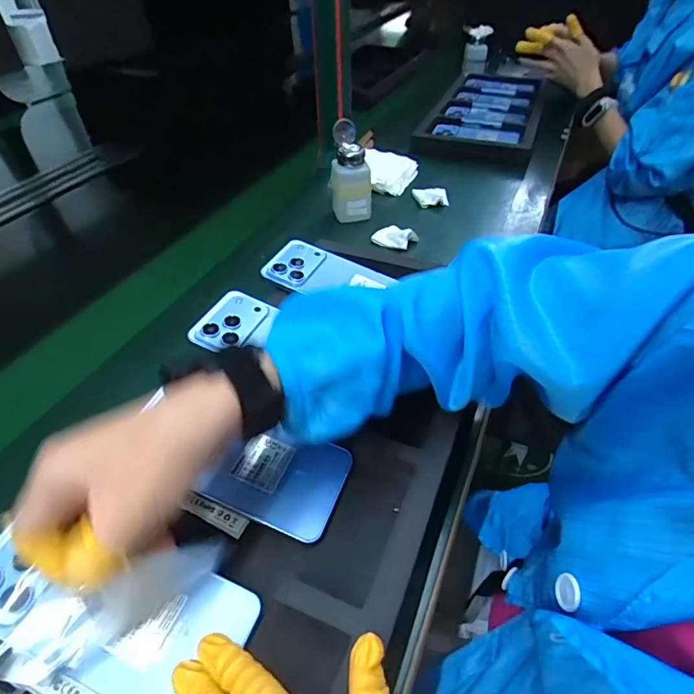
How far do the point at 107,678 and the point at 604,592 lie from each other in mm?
269

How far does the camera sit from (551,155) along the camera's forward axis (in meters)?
0.921

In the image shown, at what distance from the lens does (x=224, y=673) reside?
9.10 inches

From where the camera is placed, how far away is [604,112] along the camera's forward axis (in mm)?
826

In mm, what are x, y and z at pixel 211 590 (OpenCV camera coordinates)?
(-83, 148, 280)

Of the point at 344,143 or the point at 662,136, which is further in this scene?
the point at 662,136

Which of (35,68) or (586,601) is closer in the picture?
(586,601)

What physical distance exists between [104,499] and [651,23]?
1.059 m

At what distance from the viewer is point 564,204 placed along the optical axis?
895 millimetres

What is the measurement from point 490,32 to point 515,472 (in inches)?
38.87

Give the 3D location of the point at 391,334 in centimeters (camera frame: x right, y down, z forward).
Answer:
(2.6, -0.7, 26.6)

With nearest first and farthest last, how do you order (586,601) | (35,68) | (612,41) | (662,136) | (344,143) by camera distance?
(586,601)
(344,143)
(662,136)
(612,41)
(35,68)

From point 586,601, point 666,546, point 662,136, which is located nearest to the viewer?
point 666,546

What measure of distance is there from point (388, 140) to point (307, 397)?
32.78 inches

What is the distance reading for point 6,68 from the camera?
1.704m

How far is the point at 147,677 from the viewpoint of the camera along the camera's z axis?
0.250 meters

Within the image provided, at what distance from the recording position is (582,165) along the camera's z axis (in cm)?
97.3

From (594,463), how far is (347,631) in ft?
0.659

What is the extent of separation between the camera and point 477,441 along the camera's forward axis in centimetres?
37.7

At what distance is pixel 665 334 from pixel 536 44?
2.839 ft

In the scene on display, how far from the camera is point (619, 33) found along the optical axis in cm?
90.9

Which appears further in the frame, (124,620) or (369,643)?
(124,620)

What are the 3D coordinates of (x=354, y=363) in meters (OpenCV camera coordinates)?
(0.004, 0.009, 0.262)
